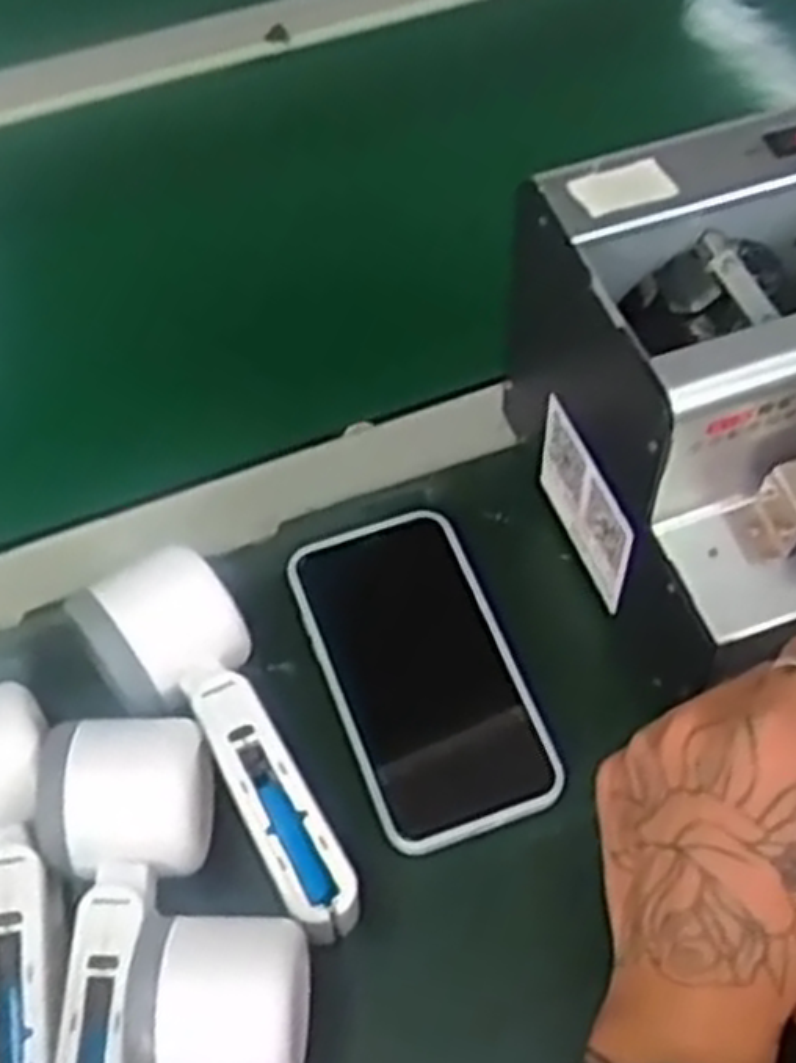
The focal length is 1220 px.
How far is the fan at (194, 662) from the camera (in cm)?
46.1
